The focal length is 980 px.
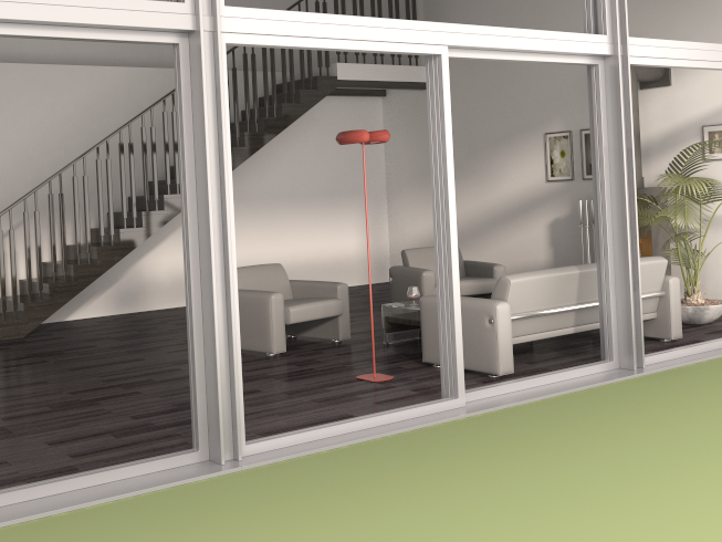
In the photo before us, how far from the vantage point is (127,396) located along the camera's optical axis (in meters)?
6.92

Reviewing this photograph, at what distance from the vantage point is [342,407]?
6289 mm

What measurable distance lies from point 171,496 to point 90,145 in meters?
7.71

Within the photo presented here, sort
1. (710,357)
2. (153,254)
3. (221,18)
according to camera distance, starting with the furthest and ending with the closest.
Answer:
(153,254), (710,357), (221,18)

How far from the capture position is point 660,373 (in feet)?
22.7

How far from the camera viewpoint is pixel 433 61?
234 inches

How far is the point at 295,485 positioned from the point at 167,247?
7872mm

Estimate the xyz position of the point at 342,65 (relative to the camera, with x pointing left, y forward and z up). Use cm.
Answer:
(24, 1244, 264)

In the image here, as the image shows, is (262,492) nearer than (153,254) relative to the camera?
Yes

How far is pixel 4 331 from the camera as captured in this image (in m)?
10.0

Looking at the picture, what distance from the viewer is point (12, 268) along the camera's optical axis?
1005 cm

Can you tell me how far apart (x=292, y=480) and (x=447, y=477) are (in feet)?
2.41

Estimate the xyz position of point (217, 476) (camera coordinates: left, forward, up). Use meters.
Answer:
(0.71, 4.89, -1.00)

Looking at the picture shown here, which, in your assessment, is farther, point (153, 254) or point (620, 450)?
point (153, 254)

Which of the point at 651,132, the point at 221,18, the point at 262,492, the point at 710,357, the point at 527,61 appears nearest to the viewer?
the point at 262,492

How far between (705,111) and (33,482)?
778 centimetres

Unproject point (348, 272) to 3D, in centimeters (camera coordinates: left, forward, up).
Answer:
(17, 1387, -2)

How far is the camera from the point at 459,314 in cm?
602

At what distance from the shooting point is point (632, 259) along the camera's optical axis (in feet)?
22.9

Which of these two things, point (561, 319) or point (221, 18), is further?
point (561, 319)

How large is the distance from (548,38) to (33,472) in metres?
4.11

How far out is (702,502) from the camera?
423 centimetres

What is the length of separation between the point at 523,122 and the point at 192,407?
784cm
